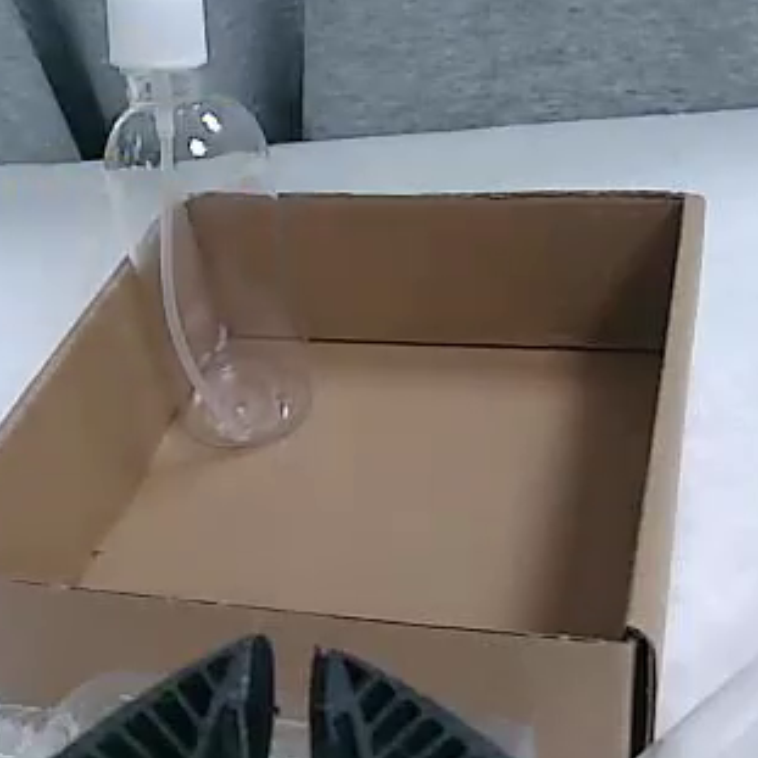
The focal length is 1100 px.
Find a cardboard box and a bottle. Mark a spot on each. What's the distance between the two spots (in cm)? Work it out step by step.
Cardboard box: pixel (456, 525), depth ≈ 30.9 cm
Bottle: pixel (186, 169), depth ≈ 30.1 cm
Gap in the image plane ≈ 12.3 cm
Depth gap = 30.9 - 30.1 = 0.8 cm
Straight-line distance = √(gap in the image plane² + depth gap²) = √(12.3² + 0.8²) = 12.3 cm
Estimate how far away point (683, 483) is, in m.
0.309
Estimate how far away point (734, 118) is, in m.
0.456
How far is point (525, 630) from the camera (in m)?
0.278
